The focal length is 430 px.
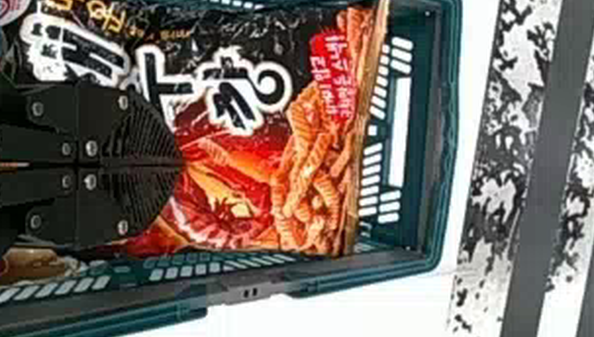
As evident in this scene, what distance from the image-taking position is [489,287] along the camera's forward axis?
1869mm

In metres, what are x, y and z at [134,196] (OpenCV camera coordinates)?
(-0.081, 0.014, 0.213)

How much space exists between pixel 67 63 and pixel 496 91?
5.974 ft

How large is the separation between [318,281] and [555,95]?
212.9 centimetres

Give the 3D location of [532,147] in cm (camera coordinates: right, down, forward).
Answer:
(108.2, -9.5, 192.0)

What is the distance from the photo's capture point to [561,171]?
81.06 inches

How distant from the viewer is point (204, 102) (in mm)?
262

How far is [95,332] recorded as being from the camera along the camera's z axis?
7.81 inches

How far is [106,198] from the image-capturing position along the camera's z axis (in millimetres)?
198

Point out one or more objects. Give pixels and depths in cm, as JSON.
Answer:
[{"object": "snack bag", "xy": [314, 167], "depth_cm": 27.8}, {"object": "crate", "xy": [447, 128], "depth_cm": 30.3}]

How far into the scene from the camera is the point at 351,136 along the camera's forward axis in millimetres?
283

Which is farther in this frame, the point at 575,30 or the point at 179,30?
the point at 575,30

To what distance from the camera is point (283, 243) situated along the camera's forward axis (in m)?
0.280

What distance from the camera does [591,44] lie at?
2.065 meters

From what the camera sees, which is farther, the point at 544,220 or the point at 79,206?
the point at 544,220

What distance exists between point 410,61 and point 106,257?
0.843 feet

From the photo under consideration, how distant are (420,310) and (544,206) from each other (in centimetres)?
182.8

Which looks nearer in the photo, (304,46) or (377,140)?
(304,46)
